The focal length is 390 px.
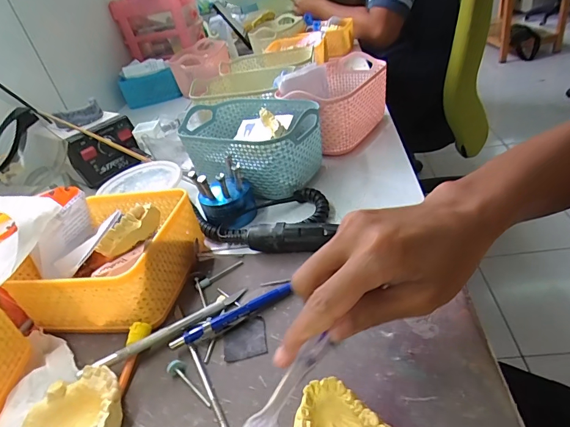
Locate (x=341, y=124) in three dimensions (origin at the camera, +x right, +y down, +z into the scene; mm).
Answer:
(73, -114, 495)

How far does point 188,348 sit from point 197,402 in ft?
0.149

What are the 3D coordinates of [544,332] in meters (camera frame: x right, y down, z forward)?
(0.761, 0.350, 1.107)

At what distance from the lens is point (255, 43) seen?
3.385 feet

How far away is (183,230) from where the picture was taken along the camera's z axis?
14.80 inches

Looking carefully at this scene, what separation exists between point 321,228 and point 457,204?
0.442ft

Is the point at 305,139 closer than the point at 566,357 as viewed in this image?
Yes

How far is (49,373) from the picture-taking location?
0.290 m

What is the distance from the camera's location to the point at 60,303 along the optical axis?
0.323 m

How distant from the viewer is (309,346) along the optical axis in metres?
0.211

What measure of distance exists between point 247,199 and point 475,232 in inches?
10.43

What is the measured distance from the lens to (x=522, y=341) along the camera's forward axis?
1104 millimetres

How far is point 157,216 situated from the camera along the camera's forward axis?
1.226 feet

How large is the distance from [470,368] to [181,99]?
88.7 cm

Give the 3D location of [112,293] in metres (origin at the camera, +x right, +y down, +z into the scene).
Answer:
(-0.134, 0.063, 0.308)

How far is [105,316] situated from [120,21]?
94.5cm

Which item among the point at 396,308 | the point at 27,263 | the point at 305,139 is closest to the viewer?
the point at 396,308

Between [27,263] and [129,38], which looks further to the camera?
[129,38]

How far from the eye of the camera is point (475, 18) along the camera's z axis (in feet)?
3.381

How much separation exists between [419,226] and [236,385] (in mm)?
167

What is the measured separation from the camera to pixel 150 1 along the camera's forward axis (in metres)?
1.028

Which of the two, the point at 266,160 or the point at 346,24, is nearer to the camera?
the point at 266,160

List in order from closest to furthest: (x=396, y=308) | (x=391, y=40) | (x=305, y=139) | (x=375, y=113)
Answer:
1. (x=396, y=308)
2. (x=305, y=139)
3. (x=375, y=113)
4. (x=391, y=40)
